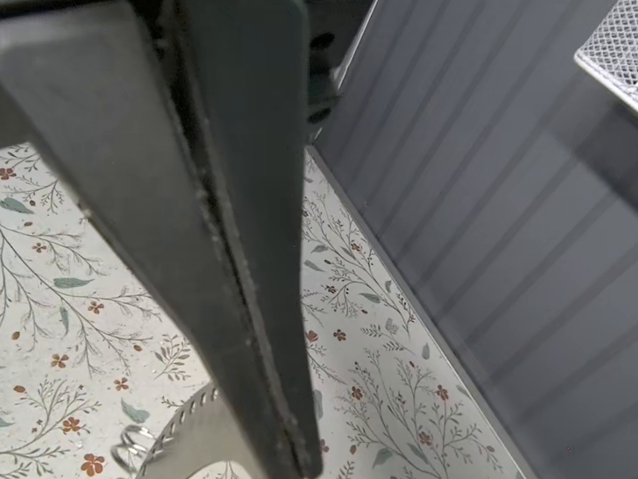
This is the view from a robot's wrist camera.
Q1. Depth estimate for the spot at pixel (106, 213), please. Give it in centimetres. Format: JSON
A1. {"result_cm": 6.5}

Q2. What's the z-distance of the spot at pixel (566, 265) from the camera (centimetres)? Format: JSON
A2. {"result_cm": 51.9}

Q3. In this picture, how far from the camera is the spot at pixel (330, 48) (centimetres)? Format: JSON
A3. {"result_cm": 11.4}

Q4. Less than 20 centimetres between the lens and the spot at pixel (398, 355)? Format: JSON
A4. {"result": false}

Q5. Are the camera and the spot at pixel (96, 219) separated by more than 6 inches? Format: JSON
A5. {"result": false}

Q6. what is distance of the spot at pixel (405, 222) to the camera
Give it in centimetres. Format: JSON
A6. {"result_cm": 72.2}

